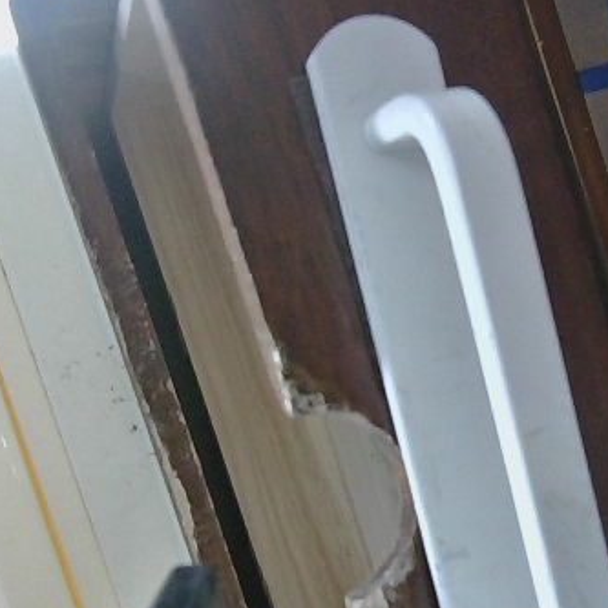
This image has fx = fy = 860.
Input: in gripper frame, up/down to the white handle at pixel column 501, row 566?
Output: 0.7 cm down
Input: Distance from the jaw tips to the white handle along the approach axis?
Output: Around 1.5 cm
